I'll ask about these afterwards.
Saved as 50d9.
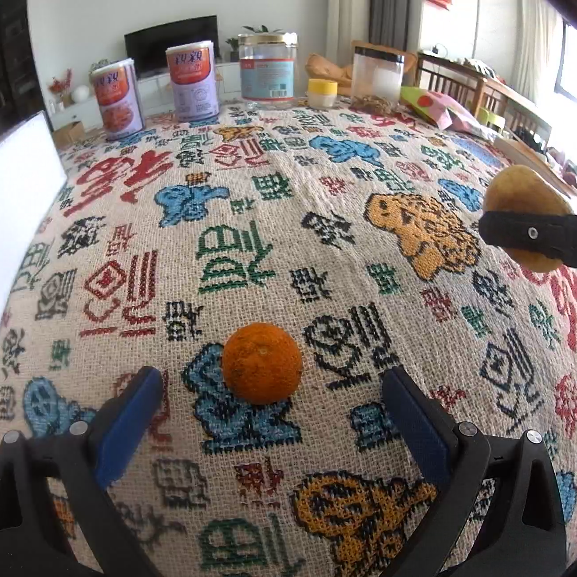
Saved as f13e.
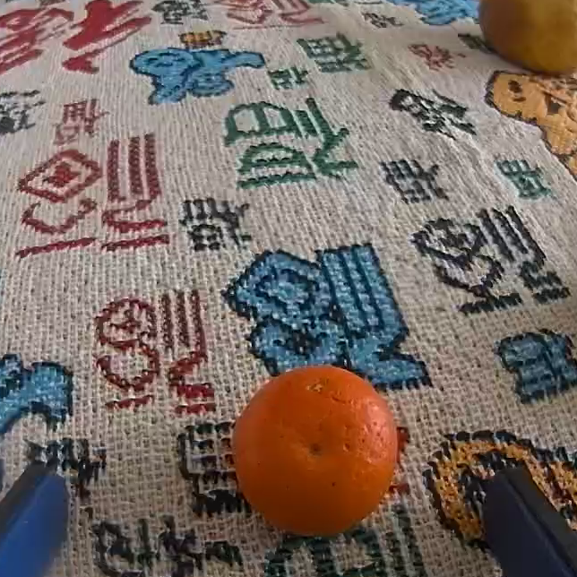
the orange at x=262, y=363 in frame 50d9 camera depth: 9 centimeters
